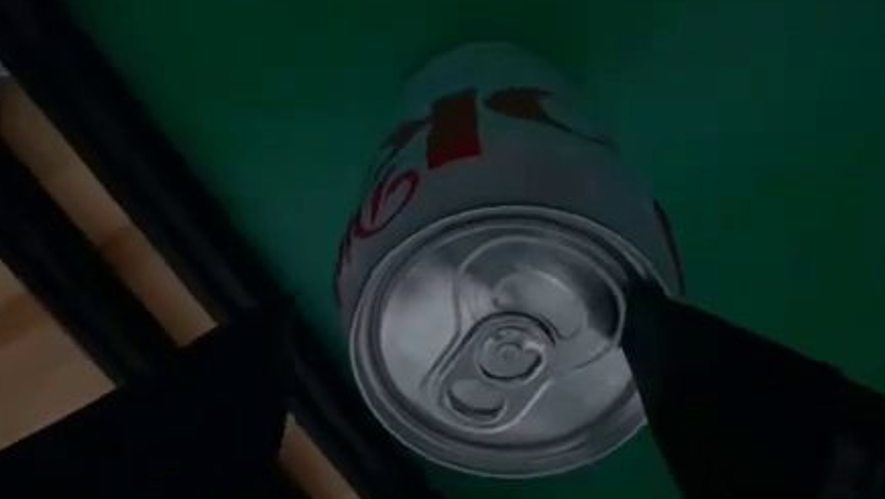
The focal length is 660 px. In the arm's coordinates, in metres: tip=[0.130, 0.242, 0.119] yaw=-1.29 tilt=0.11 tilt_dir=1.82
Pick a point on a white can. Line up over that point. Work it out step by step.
White can: at (507, 229)
Going straight down, the gripper lands at: (458, 328)
Gap right in the image ~ 0.007 m
Gap up in the image ~ 0.018 m
Image right, in the arm's axes = (cos(yaw), sin(yaw)) = (cos(-1.29), sin(-1.29)) = (0.277, -0.961)
Image up, in the arm's axes = (-sin(yaw), cos(yaw)) = (0.961, 0.277)
Move = gap right * image right + gap up * image up = 0.007 * (0.277, -0.961) + 0.018 * (0.961, 0.277) = (0.019, -0.002) m
New position = tip + move = (0.130, 0.242) + (0.019, -0.002) = (0.149, 0.240) m
Distance to move = sqrt(0.019**2 + (-0.002)**2) = 0.019 m
Already lined up (within 0.02 m)? 0.019 < 0.02, so yes
